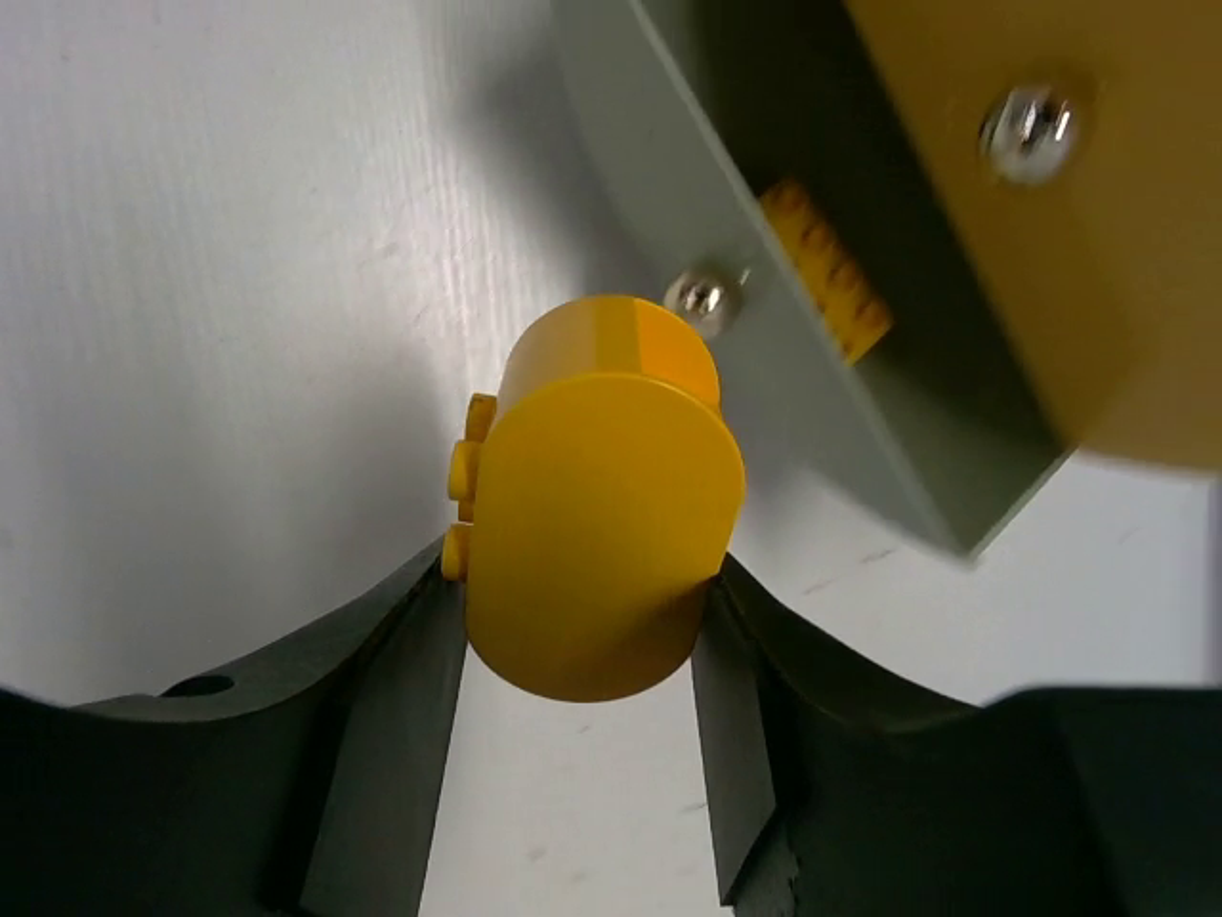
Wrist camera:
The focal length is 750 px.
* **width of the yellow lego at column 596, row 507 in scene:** 4.5 centimeters
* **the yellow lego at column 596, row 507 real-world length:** 6.9 centimeters
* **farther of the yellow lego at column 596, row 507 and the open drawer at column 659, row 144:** the open drawer
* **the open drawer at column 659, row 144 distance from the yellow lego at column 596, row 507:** 12.8 centimeters
